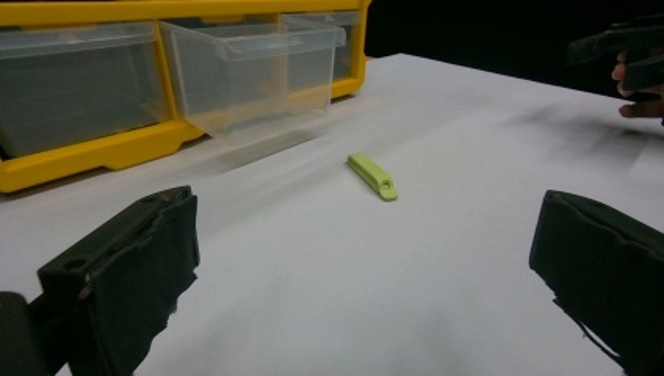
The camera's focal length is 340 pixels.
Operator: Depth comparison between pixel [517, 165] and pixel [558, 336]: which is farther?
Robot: Pixel [517, 165].
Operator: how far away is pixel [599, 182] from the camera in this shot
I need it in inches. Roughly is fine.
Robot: 12 inches.
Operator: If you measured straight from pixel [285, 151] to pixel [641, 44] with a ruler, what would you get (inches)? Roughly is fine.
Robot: 15 inches.
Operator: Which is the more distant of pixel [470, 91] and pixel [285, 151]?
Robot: Pixel [470, 91].
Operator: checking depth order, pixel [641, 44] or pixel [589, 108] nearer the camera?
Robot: Pixel [641, 44].
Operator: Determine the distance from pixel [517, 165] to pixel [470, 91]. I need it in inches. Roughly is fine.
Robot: 9 inches.
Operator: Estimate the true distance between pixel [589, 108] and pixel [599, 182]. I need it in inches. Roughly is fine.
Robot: 9 inches.
